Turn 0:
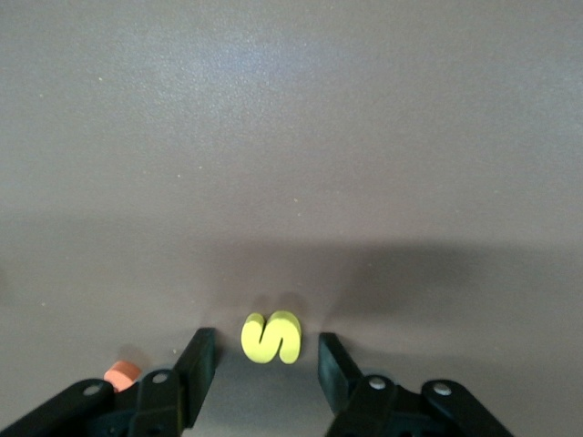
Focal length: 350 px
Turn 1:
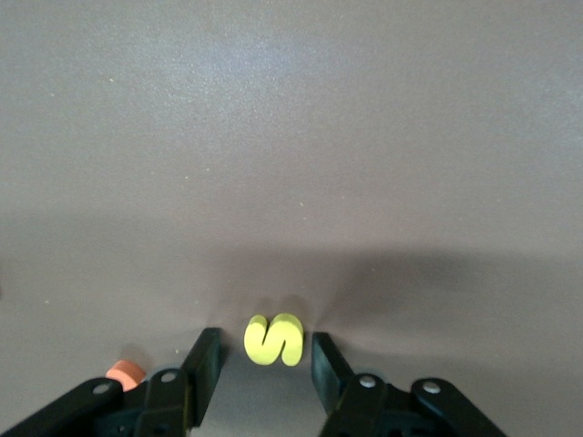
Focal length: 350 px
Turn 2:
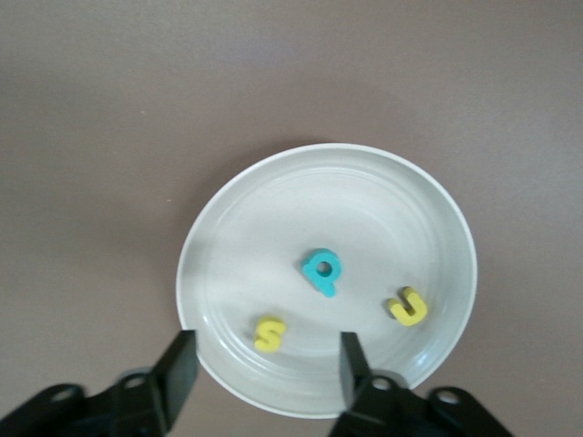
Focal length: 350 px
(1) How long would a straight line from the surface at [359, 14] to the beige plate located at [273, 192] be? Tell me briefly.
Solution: I get 121 mm.
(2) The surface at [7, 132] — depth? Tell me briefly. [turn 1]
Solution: I'd say 152 mm.
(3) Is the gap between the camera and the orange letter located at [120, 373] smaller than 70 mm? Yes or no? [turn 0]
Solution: No.
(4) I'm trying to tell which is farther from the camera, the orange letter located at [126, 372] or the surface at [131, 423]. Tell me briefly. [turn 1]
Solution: The orange letter located at [126, 372] is the more distant one.
